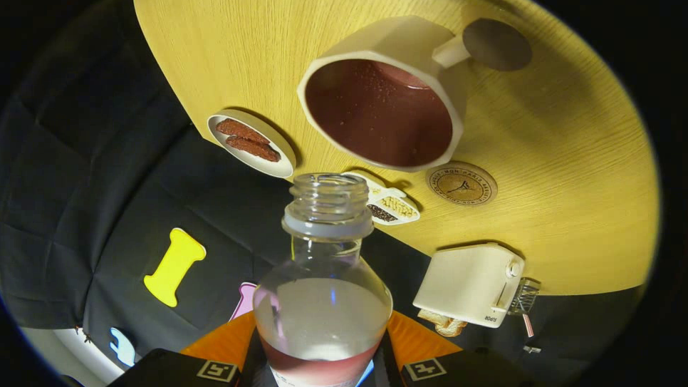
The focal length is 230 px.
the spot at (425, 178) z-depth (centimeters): 32.6
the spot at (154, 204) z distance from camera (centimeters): 64.9
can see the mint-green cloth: no
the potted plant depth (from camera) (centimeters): not in the image
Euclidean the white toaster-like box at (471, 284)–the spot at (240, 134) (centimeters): 51.9
